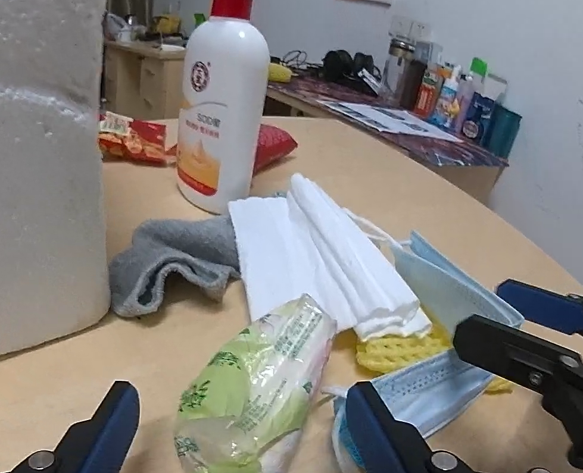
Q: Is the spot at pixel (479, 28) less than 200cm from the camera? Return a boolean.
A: true
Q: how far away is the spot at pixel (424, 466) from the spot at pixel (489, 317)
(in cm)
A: 10.2cm
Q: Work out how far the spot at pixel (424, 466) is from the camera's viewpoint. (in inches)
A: 2.7in
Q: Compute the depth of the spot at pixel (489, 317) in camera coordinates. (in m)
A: 0.150m
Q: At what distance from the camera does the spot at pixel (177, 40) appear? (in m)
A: 1.907m
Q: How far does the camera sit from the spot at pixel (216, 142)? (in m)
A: 0.235m
